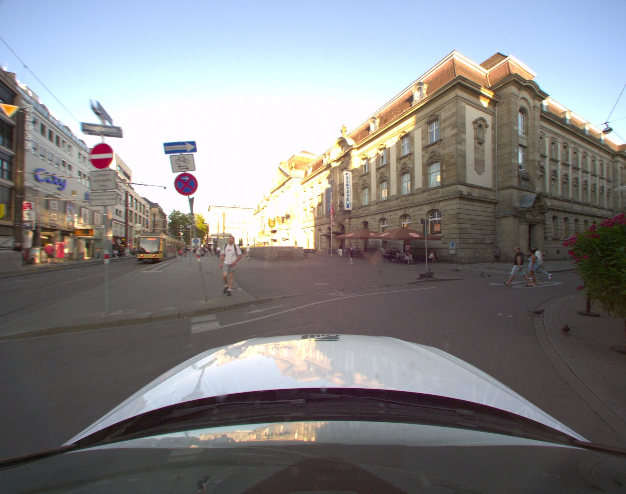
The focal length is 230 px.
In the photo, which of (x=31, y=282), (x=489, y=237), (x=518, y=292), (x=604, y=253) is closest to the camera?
(x=604, y=253)

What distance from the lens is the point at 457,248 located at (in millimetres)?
21735

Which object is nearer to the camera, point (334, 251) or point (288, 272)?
point (288, 272)

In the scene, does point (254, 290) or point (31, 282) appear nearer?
point (254, 290)

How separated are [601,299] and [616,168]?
5940 centimetres

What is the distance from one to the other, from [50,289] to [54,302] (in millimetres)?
3882

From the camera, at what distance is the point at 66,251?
23.6 m

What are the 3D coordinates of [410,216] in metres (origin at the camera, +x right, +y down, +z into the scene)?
(10.98, -3.42, 27.57)

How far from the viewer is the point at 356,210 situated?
36.1 m

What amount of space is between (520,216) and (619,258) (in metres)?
27.2

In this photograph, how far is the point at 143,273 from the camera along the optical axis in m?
11.9

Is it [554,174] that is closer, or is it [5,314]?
[5,314]

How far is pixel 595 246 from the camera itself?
3.14 metres

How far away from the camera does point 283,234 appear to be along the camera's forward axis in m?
59.0

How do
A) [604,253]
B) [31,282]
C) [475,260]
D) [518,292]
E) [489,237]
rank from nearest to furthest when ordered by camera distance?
1. [604,253]
2. [518,292]
3. [31,282]
4. [475,260]
5. [489,237]

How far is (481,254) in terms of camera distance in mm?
22900

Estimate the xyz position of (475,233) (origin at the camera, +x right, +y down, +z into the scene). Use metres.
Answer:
(15.42, -1.14, 22.89)

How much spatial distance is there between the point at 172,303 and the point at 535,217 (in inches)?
1268

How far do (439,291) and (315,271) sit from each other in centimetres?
750

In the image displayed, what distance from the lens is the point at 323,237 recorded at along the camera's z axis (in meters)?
45.9

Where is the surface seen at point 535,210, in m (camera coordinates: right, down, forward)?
(22.99, -3.62, 24.73)

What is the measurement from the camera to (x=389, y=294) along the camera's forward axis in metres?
7.77

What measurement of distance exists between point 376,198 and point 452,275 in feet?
67.3
